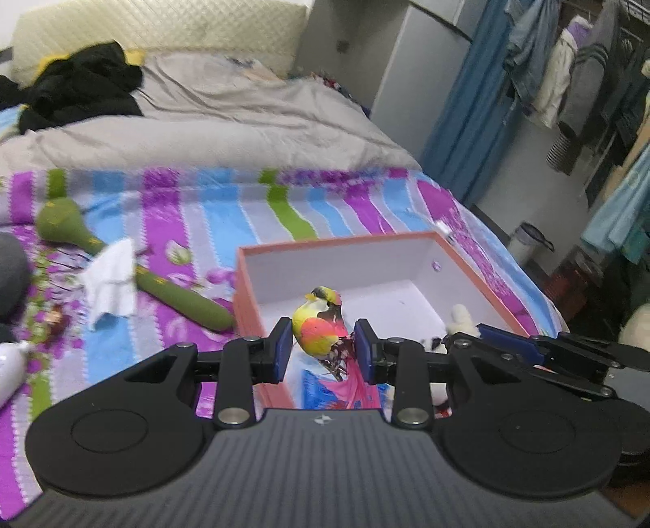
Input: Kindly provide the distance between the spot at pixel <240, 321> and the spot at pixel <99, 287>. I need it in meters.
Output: 0.212 m
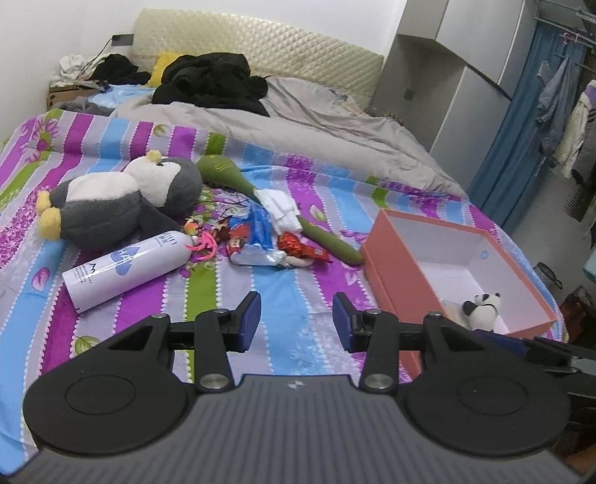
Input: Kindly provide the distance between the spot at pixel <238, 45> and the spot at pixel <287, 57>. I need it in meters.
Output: 0.349 m
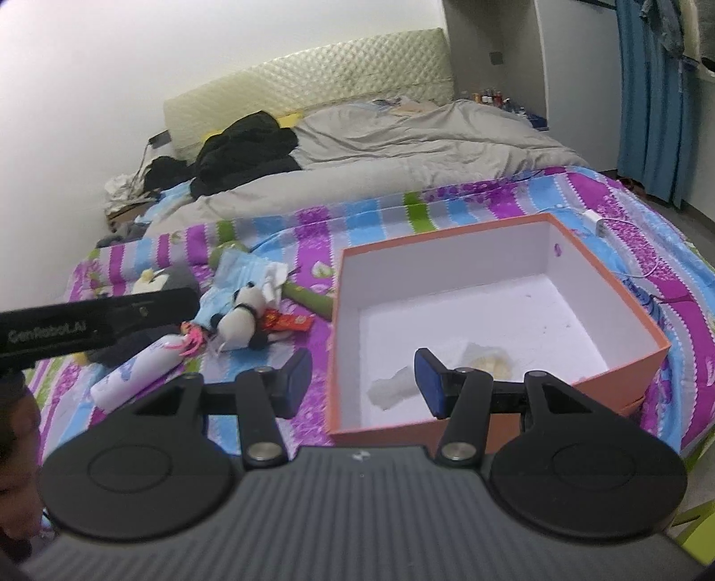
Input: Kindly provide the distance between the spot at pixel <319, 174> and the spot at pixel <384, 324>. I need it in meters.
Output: 0.500 m
